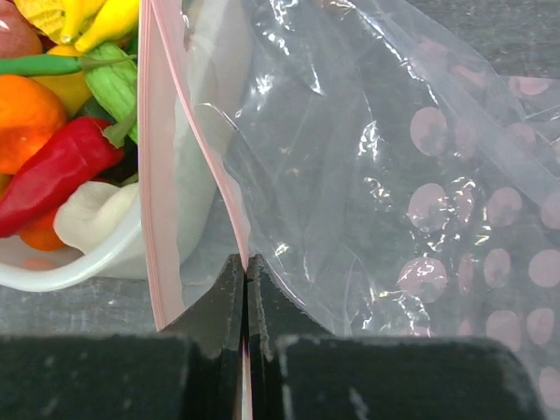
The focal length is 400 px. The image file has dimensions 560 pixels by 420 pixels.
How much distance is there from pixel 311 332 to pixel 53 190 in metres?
0.29

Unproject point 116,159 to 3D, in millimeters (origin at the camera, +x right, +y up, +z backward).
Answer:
(-130, 40, -312)

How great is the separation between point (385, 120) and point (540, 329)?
21.3 cm

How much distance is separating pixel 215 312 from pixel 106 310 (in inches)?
13.48

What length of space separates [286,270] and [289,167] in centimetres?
9.5

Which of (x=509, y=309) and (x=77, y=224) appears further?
(x=509, y=309)

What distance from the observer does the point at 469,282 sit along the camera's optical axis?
33.8cm

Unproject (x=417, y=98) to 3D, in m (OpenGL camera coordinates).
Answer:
(0.128, 0.105, -0.389)

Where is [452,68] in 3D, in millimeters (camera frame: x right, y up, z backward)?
(160, 132, -389)

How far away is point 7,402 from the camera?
2.9 centimetres

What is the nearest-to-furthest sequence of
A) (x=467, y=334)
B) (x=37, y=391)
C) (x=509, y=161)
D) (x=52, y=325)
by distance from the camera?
1. (x=37, y=391)
2. (x=467, y=334)
3. (x=509, y=161)
4. (x=52, y=325)

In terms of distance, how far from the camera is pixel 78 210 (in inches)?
11.80

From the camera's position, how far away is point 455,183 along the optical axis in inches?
14.20

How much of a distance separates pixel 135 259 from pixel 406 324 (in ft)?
0.73

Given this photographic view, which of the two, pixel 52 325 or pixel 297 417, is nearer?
pixel 297 417

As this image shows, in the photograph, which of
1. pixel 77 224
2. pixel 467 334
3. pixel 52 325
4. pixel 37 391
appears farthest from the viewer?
pixel 52 325

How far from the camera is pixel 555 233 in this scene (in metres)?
0.33

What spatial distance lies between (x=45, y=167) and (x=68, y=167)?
0.02m

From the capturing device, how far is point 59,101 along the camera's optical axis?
1.043 feet

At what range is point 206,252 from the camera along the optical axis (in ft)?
1.25

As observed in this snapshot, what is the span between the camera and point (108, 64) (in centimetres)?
31.0

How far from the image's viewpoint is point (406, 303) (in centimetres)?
34.3

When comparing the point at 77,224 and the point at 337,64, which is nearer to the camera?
the point at 77,224
